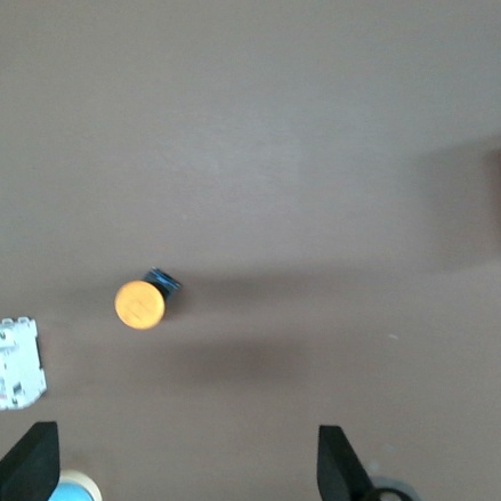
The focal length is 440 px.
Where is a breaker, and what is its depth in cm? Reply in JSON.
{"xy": [5, 373], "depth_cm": 38.8}
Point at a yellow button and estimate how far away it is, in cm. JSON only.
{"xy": [139, 301], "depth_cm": 35.5}
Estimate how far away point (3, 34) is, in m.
0.408
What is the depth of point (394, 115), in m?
0.395
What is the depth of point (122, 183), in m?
0.419
